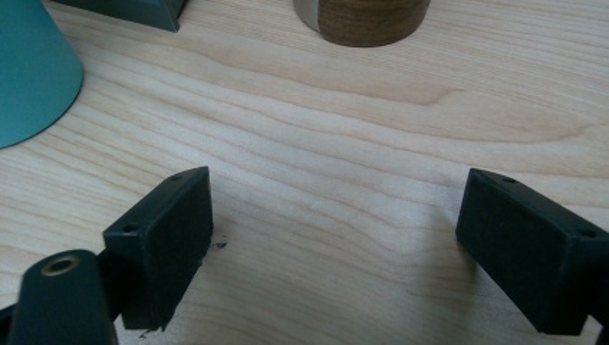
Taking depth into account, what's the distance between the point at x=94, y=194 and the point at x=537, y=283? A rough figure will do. Roughly 131 mm.
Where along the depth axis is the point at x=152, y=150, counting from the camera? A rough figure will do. 118 mm from the camera.
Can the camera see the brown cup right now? yes
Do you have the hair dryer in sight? no
